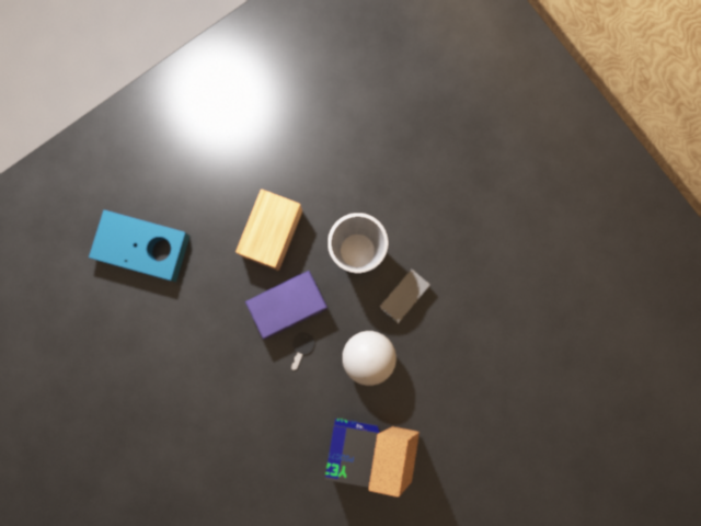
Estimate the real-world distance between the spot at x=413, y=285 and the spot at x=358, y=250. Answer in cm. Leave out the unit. 9
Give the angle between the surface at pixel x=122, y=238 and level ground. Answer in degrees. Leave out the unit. 0
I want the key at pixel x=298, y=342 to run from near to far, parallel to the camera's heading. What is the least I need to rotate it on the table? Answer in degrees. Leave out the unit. 24
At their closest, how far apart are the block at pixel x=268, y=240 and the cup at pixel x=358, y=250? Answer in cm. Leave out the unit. 6
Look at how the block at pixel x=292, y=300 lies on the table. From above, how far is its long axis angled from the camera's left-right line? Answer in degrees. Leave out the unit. 26
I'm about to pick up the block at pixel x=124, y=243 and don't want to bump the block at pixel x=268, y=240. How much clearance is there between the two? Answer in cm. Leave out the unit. 7
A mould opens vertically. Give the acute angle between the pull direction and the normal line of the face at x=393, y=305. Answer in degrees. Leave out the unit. 0
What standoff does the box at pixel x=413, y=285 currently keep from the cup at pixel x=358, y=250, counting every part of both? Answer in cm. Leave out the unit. 4
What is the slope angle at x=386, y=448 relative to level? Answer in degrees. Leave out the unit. 12
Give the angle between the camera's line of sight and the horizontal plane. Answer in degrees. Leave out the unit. 84
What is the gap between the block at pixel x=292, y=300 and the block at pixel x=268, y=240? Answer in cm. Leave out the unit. 2
